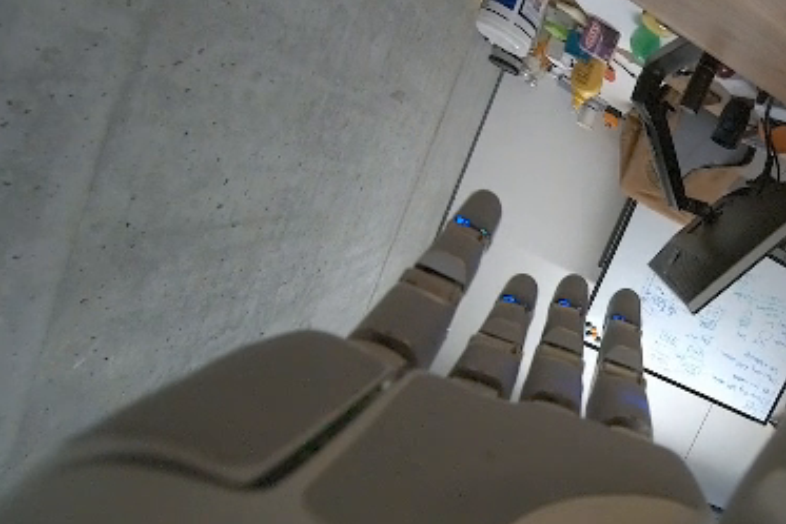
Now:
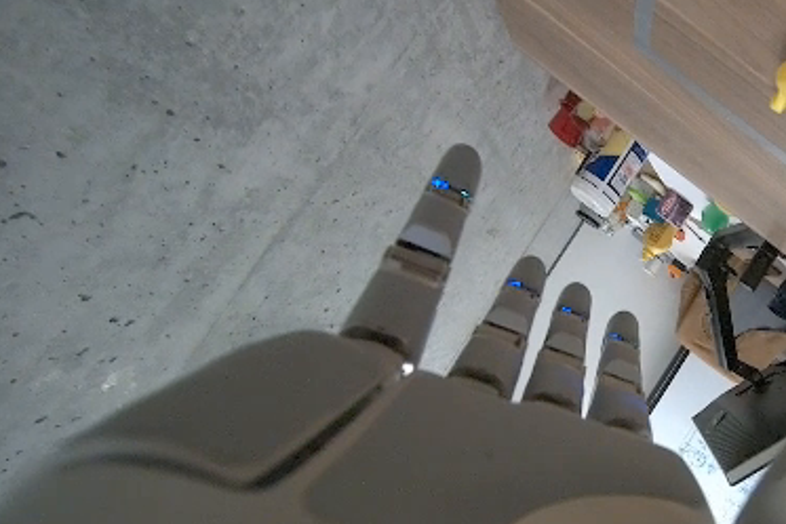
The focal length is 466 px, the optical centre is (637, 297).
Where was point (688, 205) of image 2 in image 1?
[613, 33]
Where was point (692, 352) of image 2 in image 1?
[639, 202]
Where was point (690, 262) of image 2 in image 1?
[624, 105]
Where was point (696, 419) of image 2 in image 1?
[652, 264]
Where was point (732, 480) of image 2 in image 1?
[694, 309]
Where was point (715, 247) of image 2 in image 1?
[649, 74]
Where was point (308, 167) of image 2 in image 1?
[119, 13]
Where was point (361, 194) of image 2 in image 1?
[211, 52]
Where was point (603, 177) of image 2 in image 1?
[512, 5]
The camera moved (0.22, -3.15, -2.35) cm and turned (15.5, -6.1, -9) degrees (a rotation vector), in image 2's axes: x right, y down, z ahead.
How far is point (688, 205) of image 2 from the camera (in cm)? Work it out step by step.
In image 1: (613, 33)
Lens distortion: small, but non-square pixels can throw off triangulation
Depth by eye ≈ 132.8 cm
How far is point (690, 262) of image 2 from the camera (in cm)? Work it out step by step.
In image 1: (624, 105)
Lens distortion: small, but non-square pixels can throw off triangulation
Depth by eye ≈ 212.0 cm
